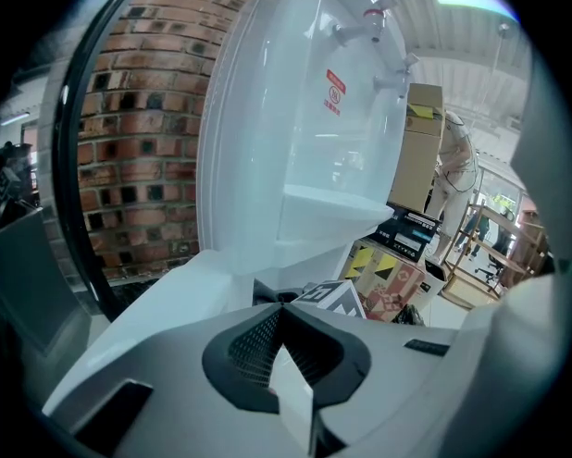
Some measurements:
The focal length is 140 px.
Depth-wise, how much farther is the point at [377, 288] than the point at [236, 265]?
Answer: ~31.5 cm
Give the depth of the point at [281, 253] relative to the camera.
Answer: ~10.1 cm
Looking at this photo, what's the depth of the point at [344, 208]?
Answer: ~9.2 cm
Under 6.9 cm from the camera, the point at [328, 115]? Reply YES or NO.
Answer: NO
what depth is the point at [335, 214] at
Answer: ~9.2 cm
